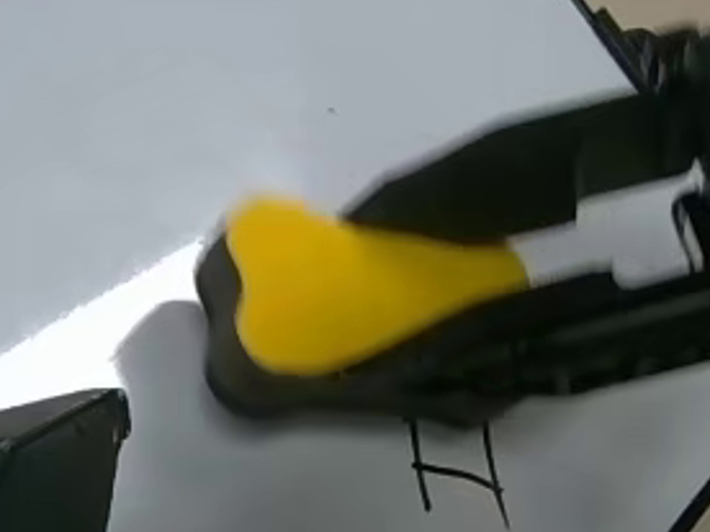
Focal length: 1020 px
Prompt: Say how far pixel 171,466 is from pixel 410,458. Report lengths in millimetres. Reply in plain English.
Response: The segment joining pixel 171,466 and pixel 410,458 has a length of 54 millimeters.

Prompt: What's the range from the camera to pixel 364,37? Report lengths in millimetres. Reply in plain English.
Response: From the viewpoint of this photo, pixel 364,37 is 273 millimeters away.

Prompt: Report the depth value at pixel 353,11. Report lengths in millimetres. Reply in plain English.
Response: The distance from the camera to pixel 353,11 is 275 millimeters.

Prompt: How far is pixel 384,309 from where the picture was taken? Report lengths in millimetres. Reply in plain English.
Response: The z-distance from the camera to pixel 384,309 is 189 millimeters.

Prompt: Tell me the distance from the viewpoint to pixel 171,466. Report lengths in millimetres. Reply in plain English.
Response: From the look of it, pixel 171,466 is 194 millimeters from the camera.

Prompt: How far away does pixel 86,343 sit from the point where this was shot? Report lengths in millimetres. Reply in plain English.
Response: The estimated depth of pixel 86,343 from the camera is 197 millimeters.

Prompt: Please report the distance between the lens and pixel 430,520. Report lengths in millimetres. Reply in plain English.
Response: The estimated depth of pixel 430,520 from the camera is 217 millimeters.

